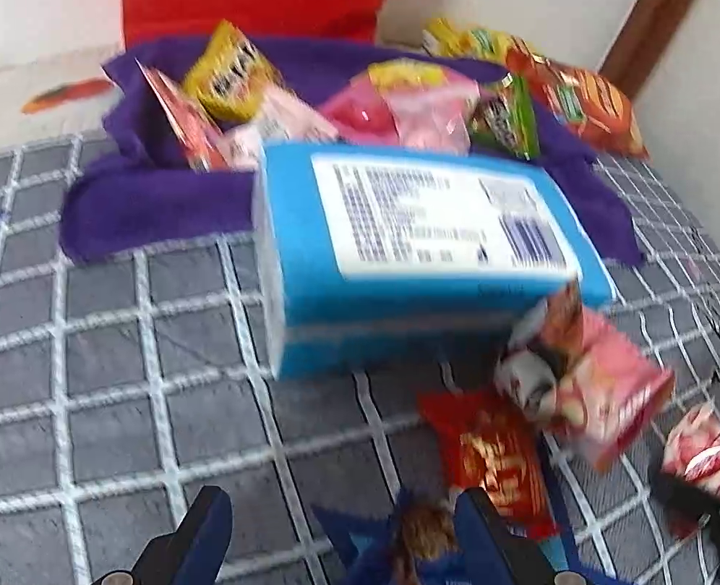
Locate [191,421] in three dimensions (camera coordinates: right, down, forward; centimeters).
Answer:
(-6.6, 4.8, 15.8)

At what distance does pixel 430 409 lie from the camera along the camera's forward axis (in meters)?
0.179

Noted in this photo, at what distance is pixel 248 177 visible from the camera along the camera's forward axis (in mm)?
203

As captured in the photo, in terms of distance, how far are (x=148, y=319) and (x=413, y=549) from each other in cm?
14.4

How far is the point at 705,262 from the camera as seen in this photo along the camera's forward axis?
1.227ft

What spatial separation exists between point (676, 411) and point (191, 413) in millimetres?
283

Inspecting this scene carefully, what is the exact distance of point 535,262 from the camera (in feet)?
0.583

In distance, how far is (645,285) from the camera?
0.301 meters

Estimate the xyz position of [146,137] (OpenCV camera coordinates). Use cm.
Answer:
(-11.9, -9.4, 22.5)

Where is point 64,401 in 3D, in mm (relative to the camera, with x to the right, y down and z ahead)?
(-120, 39, 148)

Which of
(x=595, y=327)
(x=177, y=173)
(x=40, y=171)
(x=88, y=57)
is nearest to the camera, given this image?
(x=595, y=327)

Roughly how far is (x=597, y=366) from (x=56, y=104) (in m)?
0.407

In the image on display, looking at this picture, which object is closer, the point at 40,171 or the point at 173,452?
the point at 173,452

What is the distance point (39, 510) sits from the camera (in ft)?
0.388

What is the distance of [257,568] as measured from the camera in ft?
0.420

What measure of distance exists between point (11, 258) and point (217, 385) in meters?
0.141

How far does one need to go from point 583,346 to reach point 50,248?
0.256 metres

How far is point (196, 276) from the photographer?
7.93 inches

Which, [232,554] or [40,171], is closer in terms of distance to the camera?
[232,554]

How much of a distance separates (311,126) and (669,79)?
2.123 feet

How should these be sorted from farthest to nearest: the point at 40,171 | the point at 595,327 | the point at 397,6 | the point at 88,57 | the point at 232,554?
the point at 397,6 > the point at 88,57 > the point at 40,171 > the point at 595,327 > the point at 232,554

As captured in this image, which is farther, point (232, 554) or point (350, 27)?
point (350, 27)

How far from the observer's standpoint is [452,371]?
0.202 m
